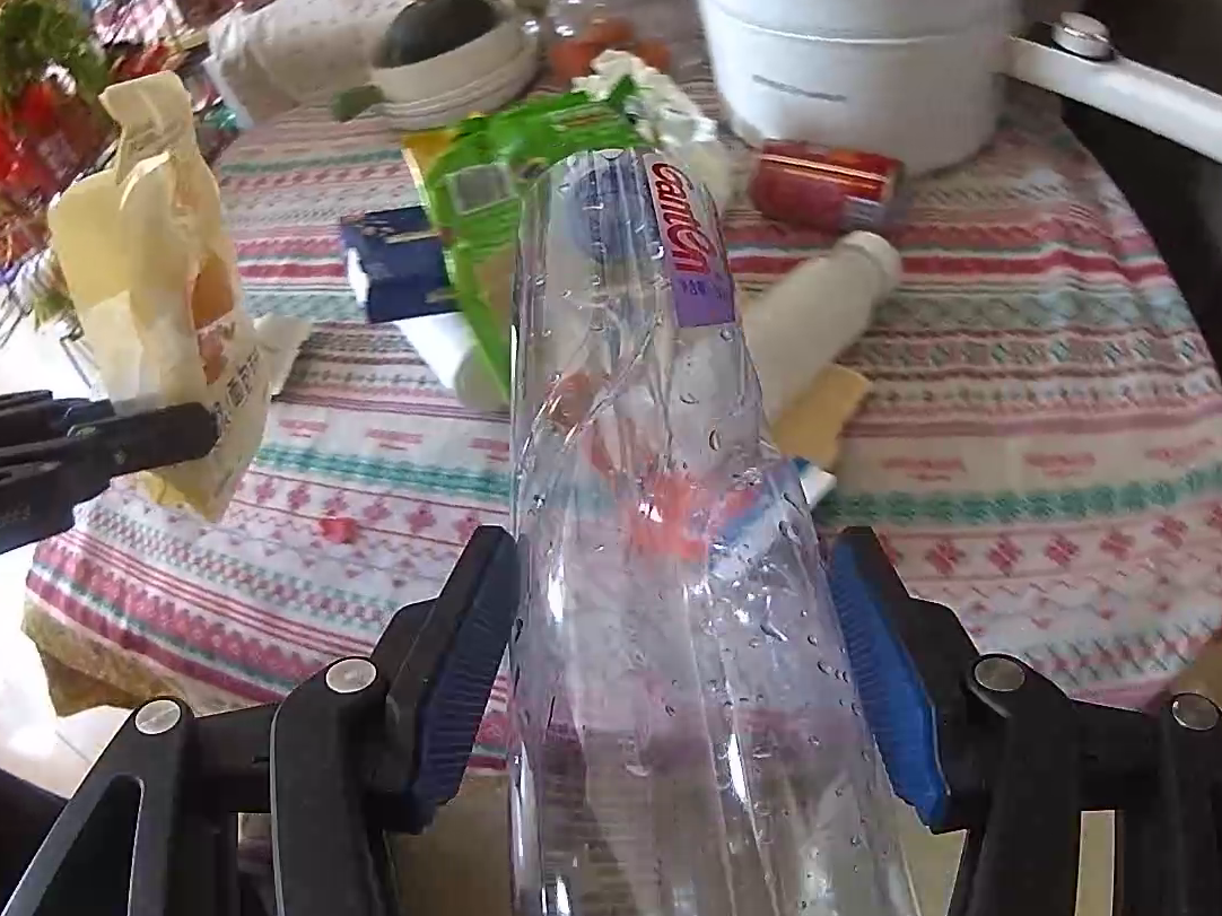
Carrying the white bottle to the dark squash means a horizontal move to the left in the frame.
The side of the image the dark squash must move toward to reach the red packet is the right.
Left/right direction to push the white bottle to the long handle: right.
the depth move for the long handle to reach the dark squash, relative to the camera, is farther
the depth move for the green bag seen at (504, 179) to reach the dark squash, relative to the camera, is farther
the dark squash is the destination; in depth from the camera, the white bottle goes farther
